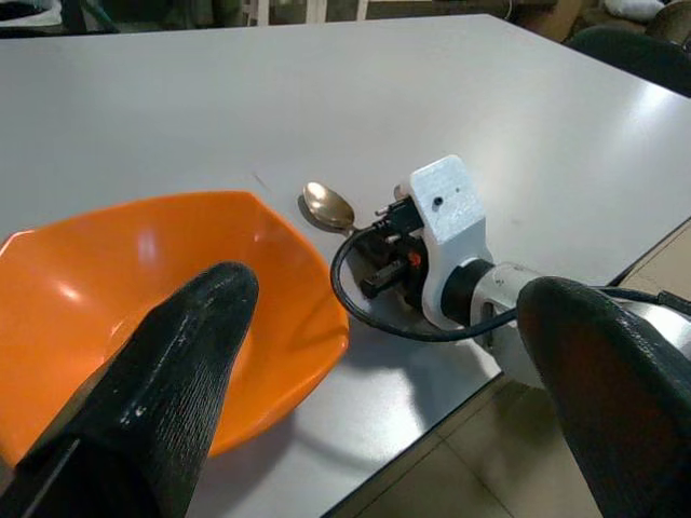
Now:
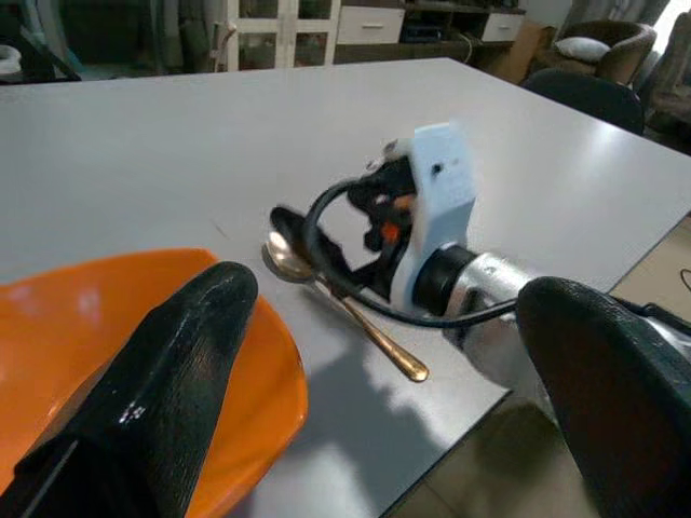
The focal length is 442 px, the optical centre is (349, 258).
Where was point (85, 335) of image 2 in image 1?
[135, 270]
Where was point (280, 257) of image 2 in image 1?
[316, 205]
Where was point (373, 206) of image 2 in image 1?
moved
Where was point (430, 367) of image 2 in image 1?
hidden
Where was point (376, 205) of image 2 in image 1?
moved
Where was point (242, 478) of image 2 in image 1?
[286, 400]
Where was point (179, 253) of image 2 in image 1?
[223, 196]
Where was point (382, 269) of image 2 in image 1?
moved
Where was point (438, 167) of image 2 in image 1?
moved
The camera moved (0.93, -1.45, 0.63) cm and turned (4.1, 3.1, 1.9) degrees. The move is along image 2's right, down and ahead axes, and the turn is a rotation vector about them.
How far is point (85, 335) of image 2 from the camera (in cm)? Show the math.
In image 1: (135, 270)
Lens distortion: small
Corrected for the turn = (135, 270) rotated by (-4.1, -3.1, -1.9) degrees = (105, 310)
Disparity in y = 310 - 335 = -25 px
Pixels from centre = 310 - 258 = 52 px
Depth = (focal length * move down - pixels from centre * move ahead) / disparity = (442 * (-1.45) - 52 * 0.63) / (-25) = (-640.9 - 32.76) / (-25) = -673.66 / (-25) = 26.9 cm
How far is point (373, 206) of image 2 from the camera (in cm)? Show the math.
In image 1: it moved, so can't triangulate
Depth by eye: about 26.0 cm
